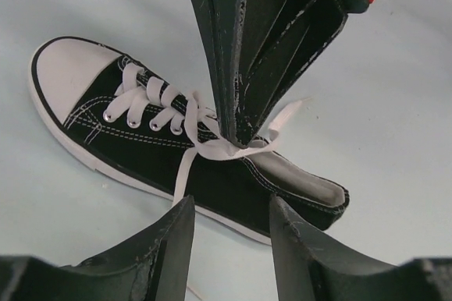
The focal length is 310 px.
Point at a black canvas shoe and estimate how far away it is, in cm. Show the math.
Pixel: (116, 116)
Endpoints: (34, 100), (347, 191)
Apparent span = √((347 - 34)² + (191 - 100)²) = 326 px
Real span ≈ 23.1 cm
Distance = focal length × real span / apparent span = 310 × 23.1 / 326 = 22.0 cm
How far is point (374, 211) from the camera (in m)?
0.289
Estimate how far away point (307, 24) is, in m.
0.146
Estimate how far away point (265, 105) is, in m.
0.153
